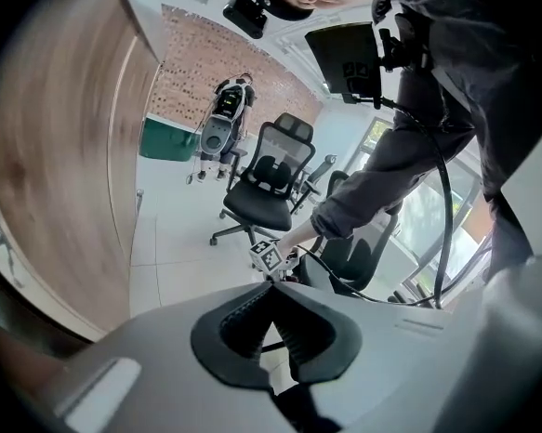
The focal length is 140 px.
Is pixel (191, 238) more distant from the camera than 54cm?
yep
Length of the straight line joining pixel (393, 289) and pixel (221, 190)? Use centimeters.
312.2
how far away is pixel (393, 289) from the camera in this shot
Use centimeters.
172.5
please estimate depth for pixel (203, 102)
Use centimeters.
189.4
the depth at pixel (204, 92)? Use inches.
70.3
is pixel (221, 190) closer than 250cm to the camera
yep
